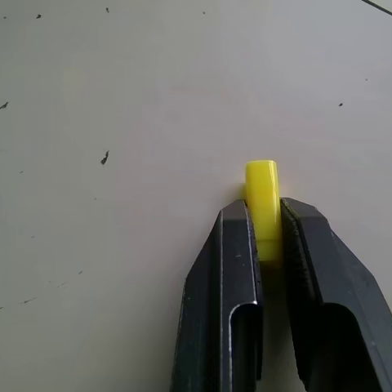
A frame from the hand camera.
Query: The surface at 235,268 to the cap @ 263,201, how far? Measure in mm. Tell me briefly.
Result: Straight-line distance, the surface at 235,268 to the cap @ 263,201: 35 mm.
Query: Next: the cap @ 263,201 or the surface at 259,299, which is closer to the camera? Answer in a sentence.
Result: In the comparison between the cap @ 263,201 and the surface at 259,299, the closer to the camera is the surface at 259,299.
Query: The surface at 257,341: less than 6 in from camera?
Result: yep
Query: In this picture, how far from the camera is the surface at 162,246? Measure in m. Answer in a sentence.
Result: The z-distance from the camera to the surface at 162,246 is 0.102 m.
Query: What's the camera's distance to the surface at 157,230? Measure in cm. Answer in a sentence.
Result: In camera coordinates, the surface at 157,230 has a depth of 10.5 cm.
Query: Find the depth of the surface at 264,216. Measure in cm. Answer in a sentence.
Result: The distance from the camera to the surface at 264,216 is 9.2 cm.
